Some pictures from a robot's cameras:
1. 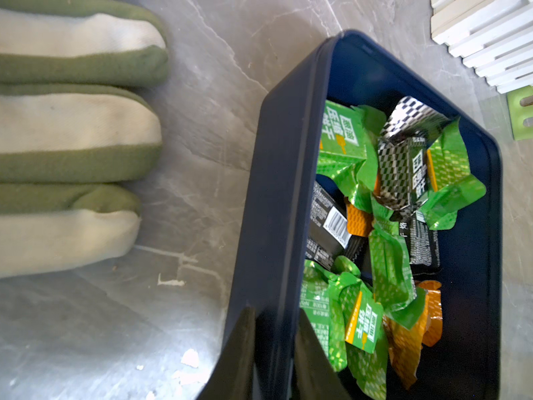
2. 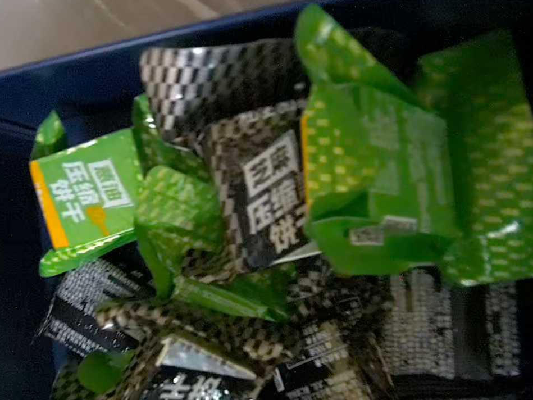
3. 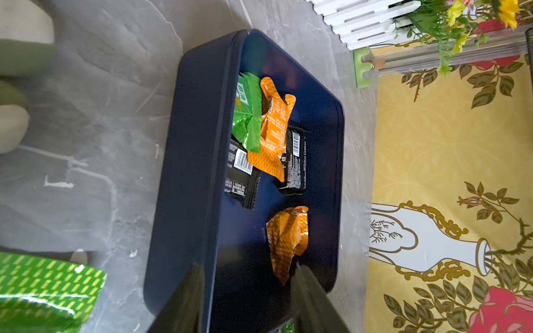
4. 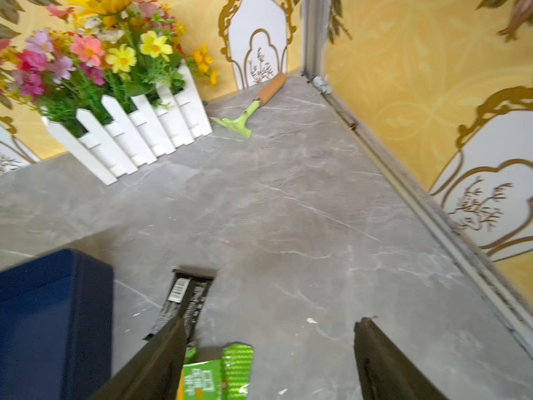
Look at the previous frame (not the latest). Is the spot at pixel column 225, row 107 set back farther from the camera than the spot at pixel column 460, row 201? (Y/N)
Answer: N
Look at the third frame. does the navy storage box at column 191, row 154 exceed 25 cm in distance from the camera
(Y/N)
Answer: N
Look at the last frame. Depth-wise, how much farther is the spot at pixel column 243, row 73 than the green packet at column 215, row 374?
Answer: 25.7 cm more distance.
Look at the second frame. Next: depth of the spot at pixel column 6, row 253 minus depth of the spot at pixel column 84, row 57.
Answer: The spot at pixel column 6, row 253 sits 3.0 cm further back.
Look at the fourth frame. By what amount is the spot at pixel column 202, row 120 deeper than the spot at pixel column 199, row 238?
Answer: Estimated 8.8 cm.
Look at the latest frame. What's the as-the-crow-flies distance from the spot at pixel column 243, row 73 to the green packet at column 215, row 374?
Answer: That's roughly 48.6 cm.
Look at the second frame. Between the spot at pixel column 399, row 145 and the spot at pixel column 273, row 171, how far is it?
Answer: Estimated: 3.2 cm.
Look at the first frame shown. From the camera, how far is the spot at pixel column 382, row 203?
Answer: I'd estimate 15.0 cm.
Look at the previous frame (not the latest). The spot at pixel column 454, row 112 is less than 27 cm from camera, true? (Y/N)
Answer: N
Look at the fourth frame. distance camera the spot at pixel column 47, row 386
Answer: Maybe 23.7 cm.
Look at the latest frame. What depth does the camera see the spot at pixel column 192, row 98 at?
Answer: 36.7 cm, roughly.
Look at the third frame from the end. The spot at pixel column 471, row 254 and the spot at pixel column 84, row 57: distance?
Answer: Close to 12.2 cm.
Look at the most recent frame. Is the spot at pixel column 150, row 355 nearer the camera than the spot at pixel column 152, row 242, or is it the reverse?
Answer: The spot at pixel column 150, row 355, it seems.
